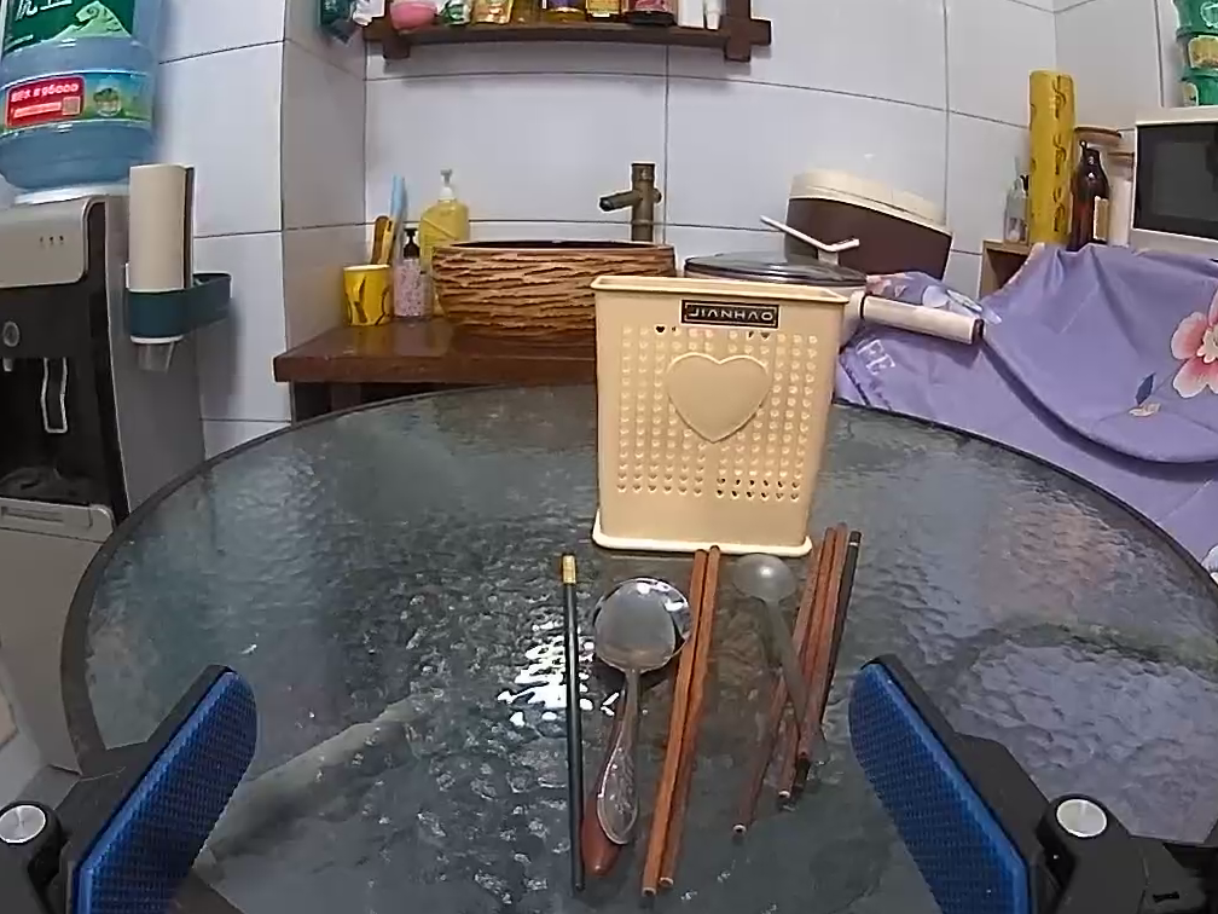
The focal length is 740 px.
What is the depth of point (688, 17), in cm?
118.4
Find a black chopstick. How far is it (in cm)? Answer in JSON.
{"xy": [572, 705], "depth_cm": 29.7}
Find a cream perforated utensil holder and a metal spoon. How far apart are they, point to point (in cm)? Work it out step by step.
Cream perforated utensil holder: at (712, 414), depth ≈ 40.7 cm
Metal spoon: at (631, 692), depth ≈ 29.6 cm
Difference across the image ≈ 13.3 cm
Depth difference = 40.7 - 29.6 = 11.1 cm
Straight-line distance = sqrt(difference across the image^2 + depth difference^2) = sqrt(13.3^2 + 11.1^2) = 17.3 cm
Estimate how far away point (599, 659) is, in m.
0.334
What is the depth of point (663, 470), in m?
0.425
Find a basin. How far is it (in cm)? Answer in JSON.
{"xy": [543, 270], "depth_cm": 99.8}
